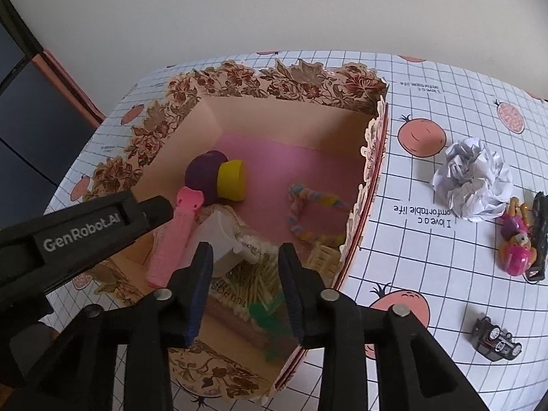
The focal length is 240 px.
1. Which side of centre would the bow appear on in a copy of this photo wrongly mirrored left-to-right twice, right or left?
Left.
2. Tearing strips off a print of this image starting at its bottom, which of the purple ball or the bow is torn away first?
The bow.
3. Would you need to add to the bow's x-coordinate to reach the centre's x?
Yes.
